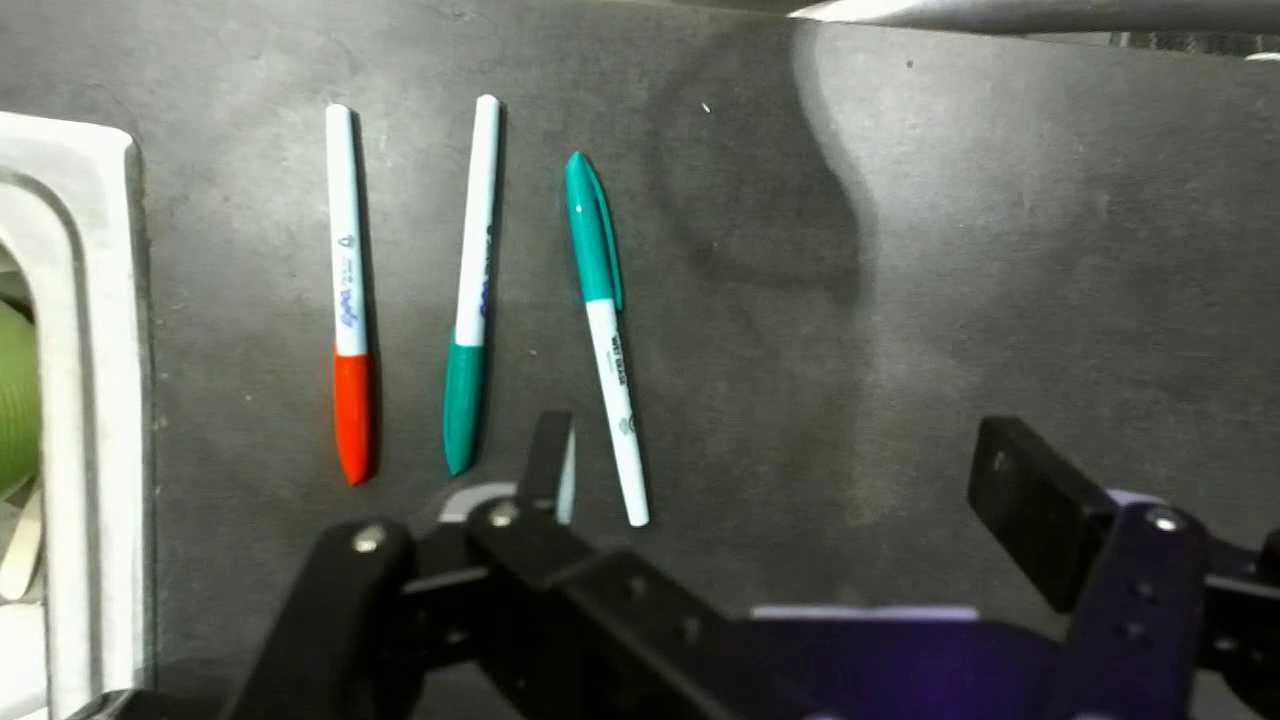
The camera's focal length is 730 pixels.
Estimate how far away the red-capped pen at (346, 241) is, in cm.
27.6
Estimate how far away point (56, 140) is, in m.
0.27
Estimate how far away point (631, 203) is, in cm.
27.5
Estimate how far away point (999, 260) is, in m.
0.28
